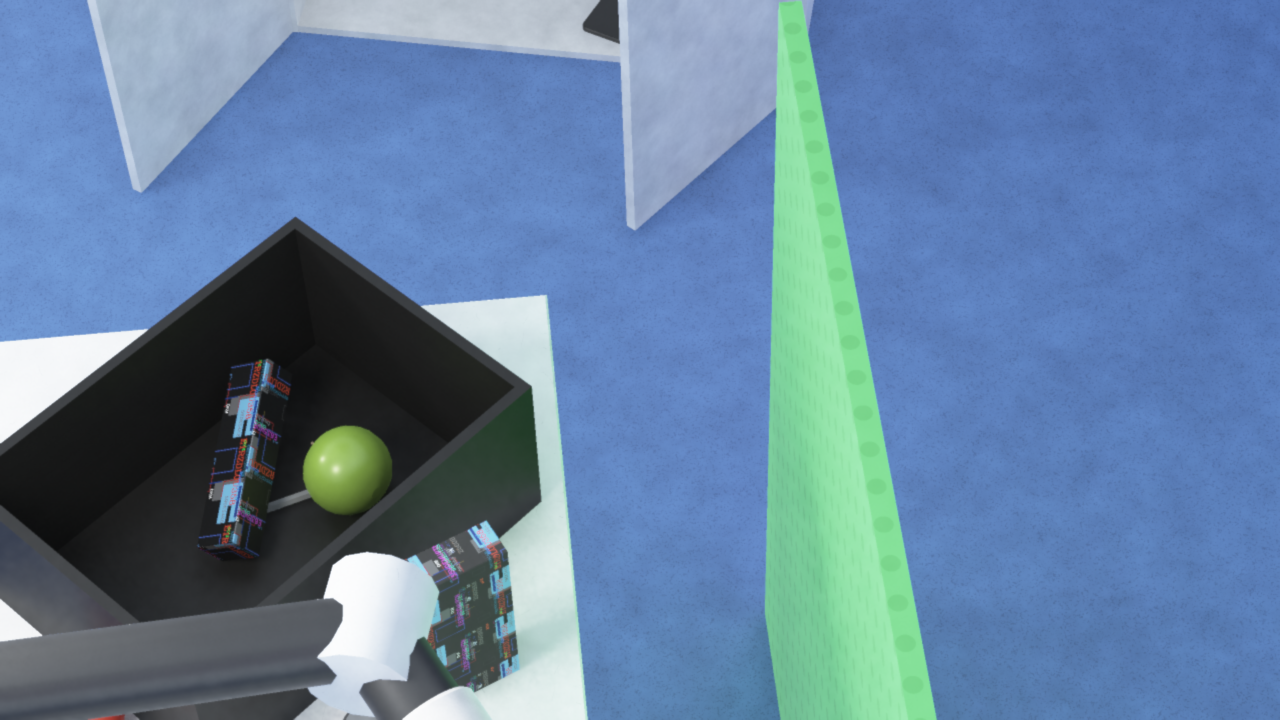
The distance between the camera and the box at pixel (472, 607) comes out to 8 ft.
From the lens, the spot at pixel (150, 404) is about 8 ft away.
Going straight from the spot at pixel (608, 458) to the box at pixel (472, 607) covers 3 ft.
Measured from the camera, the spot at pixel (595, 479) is 11 ft away.
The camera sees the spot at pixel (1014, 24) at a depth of 12 ft.
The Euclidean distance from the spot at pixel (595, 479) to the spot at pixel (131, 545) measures 3 ft.
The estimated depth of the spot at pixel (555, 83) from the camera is 12 ft.
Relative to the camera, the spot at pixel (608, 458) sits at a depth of 11 ft.
